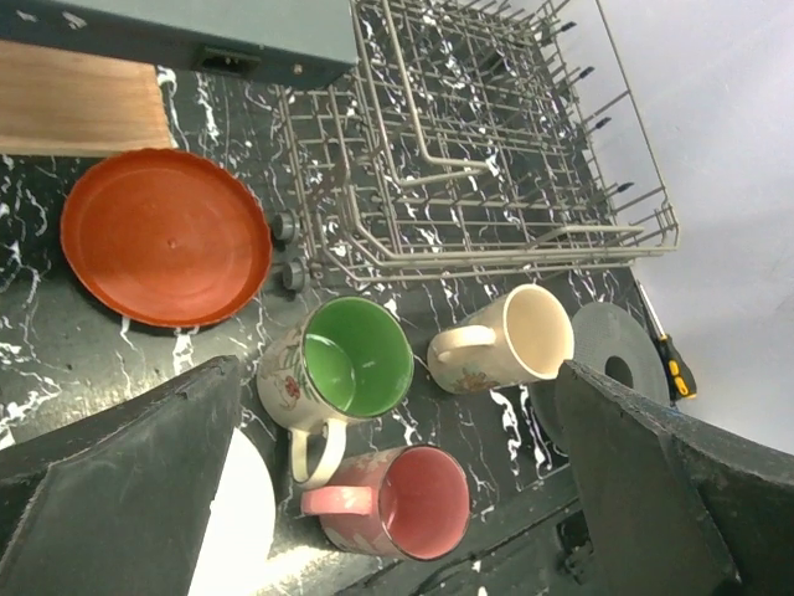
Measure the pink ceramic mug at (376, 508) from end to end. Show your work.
Actual size: about 12.9 cm
Opposite edges: (319, 515), (469, 497)
Size in pixels = sqrt((469 - 319)^2 + (515 - 497)^2) = 151 px
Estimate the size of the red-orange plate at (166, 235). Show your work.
Actual size: about 17.3 cm
Opposite edges: (62, 237), (269, 237)
Size in pixels = 269 - 62 = 207 px
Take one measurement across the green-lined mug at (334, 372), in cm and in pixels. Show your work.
Actual size: about 13.3 cm
Opposite edges: (286, 427), (389, 313)
Size in pixels = sqrt((389 - 286)^2 + (427 - 313)^2) = 154 px
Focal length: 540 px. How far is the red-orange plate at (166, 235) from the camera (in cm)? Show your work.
Distance from the camera = focal length * actual size / size in pixels = 540 * 17.3 / 207 = 45.1 cm
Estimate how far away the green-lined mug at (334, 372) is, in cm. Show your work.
Distance from the camera = focal length * actual size / size in pixels = 540 * 13.3 / 154 = 46.6 cm
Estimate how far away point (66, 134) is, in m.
0.457
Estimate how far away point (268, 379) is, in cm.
46.4
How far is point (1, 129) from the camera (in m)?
0.430
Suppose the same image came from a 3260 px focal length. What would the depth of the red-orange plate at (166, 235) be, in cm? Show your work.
Distance from the camera = focal length * actual size / size in pixels = 3260 * 17.3 / 207 = 272.5 cm
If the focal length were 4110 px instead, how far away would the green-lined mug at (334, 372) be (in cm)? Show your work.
Distance from the camera = focal length * actual size / size in pixels = 4110 * 13.3 / 154 = 355.0 cm
